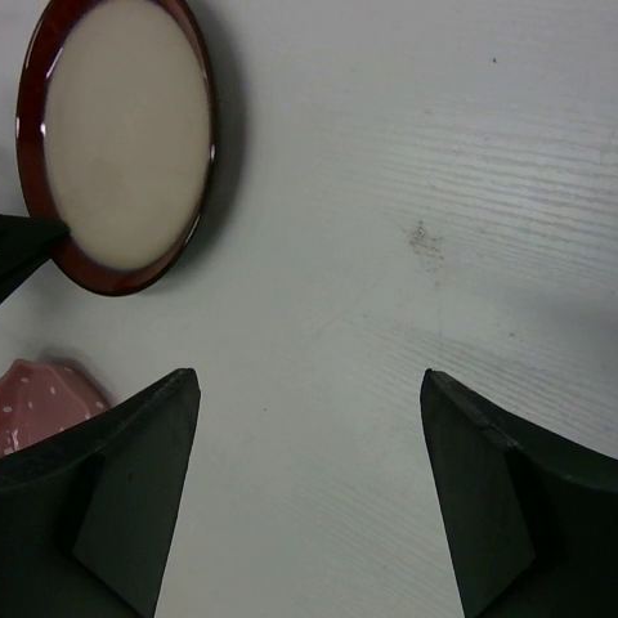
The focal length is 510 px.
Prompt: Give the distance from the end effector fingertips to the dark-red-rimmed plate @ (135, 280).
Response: Roughly 212 millimetres.

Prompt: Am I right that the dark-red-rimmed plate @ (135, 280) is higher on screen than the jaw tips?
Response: Yes.

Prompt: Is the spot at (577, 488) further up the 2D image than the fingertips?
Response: No.

